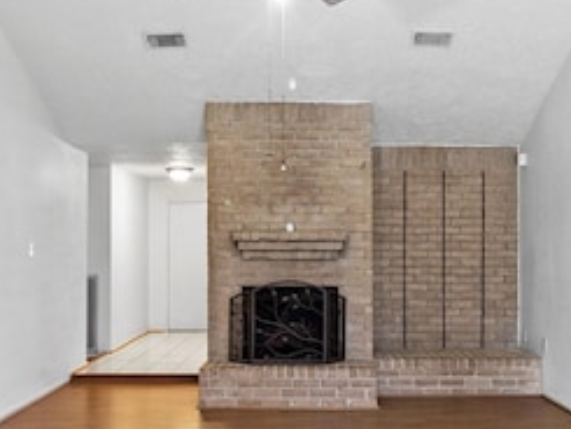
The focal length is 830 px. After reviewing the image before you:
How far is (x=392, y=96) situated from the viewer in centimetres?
688

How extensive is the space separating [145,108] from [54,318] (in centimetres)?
204

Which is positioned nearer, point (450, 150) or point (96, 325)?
point (450, 150)

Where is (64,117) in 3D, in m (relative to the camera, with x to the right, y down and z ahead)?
(-1.89, -0.82, 7.24)

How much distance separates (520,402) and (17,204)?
4275 millimetres

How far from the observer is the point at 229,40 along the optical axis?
6.22 m

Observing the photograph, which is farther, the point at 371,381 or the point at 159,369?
the point at 159,369

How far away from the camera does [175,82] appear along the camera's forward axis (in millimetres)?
6773

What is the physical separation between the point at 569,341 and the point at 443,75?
2291mm

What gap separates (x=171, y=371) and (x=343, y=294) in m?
2.07

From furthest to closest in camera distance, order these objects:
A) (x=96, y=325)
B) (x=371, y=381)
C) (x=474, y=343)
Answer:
(x=96, y=325) > (x=474, y=343) > (x=371, y=381)

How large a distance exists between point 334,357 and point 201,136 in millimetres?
2319

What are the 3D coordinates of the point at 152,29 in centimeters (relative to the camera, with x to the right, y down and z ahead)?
(-95, -132, 608)

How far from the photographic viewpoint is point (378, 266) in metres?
7.74

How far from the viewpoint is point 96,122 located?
7311 mm

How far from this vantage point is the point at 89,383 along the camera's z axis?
7.67 meters

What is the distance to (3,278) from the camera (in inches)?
239

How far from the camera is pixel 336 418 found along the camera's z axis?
611cm

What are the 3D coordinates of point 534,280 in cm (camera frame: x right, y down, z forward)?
(220, 59, 718)

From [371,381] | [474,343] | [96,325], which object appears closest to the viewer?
[371,381]

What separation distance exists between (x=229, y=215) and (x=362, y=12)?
6.81ft

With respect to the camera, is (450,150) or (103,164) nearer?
(450,150)

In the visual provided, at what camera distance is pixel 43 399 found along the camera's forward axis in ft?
22.4
